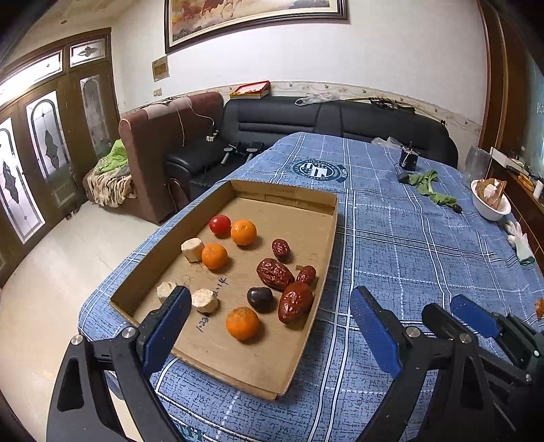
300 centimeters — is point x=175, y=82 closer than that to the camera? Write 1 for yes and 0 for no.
1

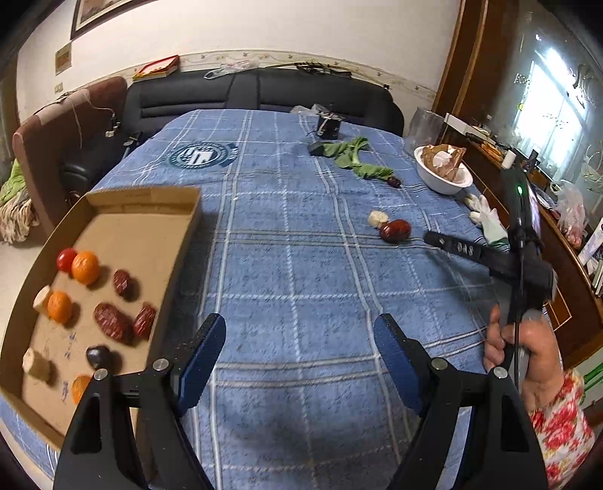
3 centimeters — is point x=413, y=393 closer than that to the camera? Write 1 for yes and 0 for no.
0

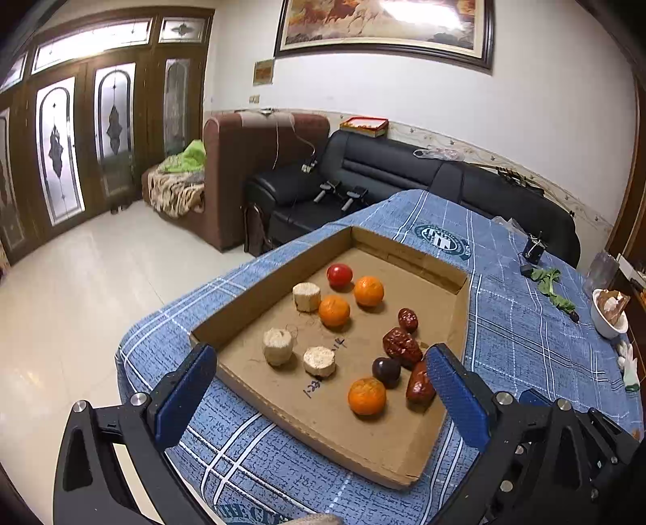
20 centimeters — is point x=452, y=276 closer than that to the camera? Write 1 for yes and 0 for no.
0

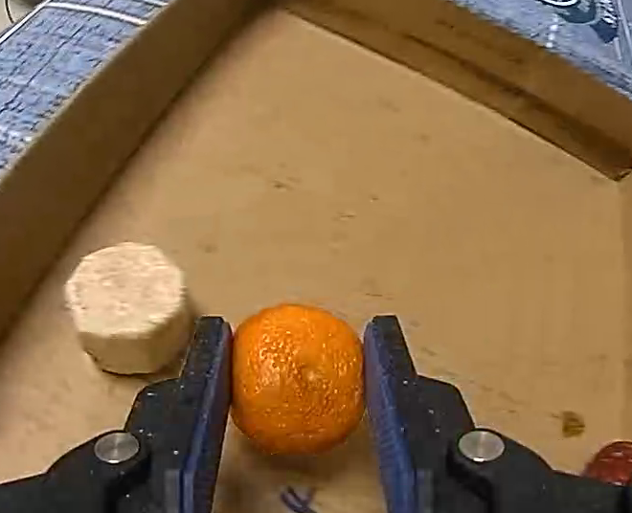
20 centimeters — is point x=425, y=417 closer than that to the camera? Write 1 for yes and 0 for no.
1

